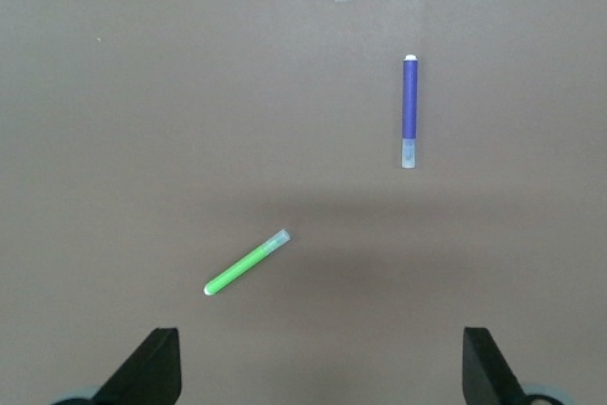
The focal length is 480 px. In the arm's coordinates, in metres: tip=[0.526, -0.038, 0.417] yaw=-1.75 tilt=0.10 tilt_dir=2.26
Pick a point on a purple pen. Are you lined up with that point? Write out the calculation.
Purple pen: at (411, 61)
Where the gripper would land: (368, 149)
Offset right in the image ≈ 0.052 m
Offset up in the image ≈ 0.104 m
Image right, in the arm's axes = (cos(yaw), sin(yaw)) = (cos(-1.75), sin(-1.75)) = (-0.178, -0.984)
Image up, in the arm's axes = (-sin(yaw), cos(yaw)) = (0.984, -0.178)
Move = offset right × image right + offset up × image up = 0.052 × (-0.178, -0.984) + 0.104 × (0.984, -0.178) = (0.093, -0.070) m
Goal = tip + move = (0.526, -0.038) + (0.093, -0.070) = (0.619, -0.108) m
Distance to move = √(0.093² + (-0.070)²) = 0.116 m
Lined up (within 0.02 m)? 0.116 ≥ 0.02, so no
